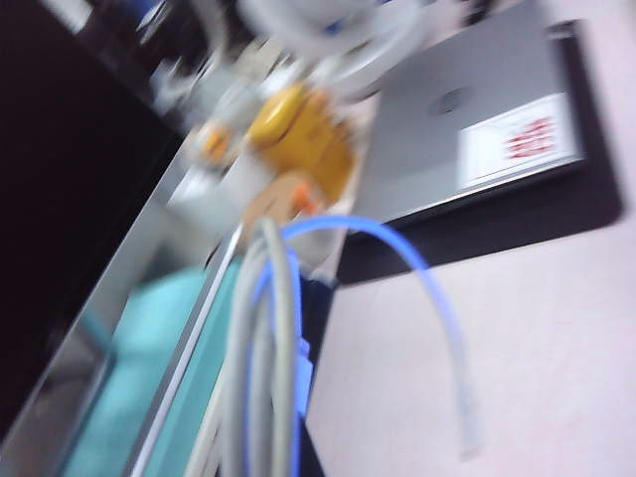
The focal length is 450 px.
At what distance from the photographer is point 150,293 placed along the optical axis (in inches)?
20.17

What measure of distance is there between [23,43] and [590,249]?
499 mm

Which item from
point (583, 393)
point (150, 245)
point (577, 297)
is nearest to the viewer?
point (583, 393)

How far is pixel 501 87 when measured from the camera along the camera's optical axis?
47.5 cm

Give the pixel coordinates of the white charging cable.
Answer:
(270, 329)

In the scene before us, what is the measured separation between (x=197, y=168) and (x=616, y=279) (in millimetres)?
441

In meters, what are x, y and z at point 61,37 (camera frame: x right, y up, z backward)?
(-0.251, 0.192, -0.428)

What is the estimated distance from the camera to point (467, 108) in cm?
48.7

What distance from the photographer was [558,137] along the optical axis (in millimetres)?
383

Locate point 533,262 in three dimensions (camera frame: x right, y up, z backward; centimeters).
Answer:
(16.0, -1.8, -35.1)

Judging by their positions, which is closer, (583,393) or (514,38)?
(583,393)

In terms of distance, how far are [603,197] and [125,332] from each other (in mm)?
471

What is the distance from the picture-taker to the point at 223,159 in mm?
538

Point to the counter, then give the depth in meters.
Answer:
(497, 329), 0.335 meters

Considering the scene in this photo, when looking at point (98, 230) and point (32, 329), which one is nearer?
point (32, 329)

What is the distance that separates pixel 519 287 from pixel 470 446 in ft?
0.40

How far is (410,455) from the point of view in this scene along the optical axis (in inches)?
12.48

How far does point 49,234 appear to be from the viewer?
1.218 feet

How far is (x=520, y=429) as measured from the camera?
0.28 meters
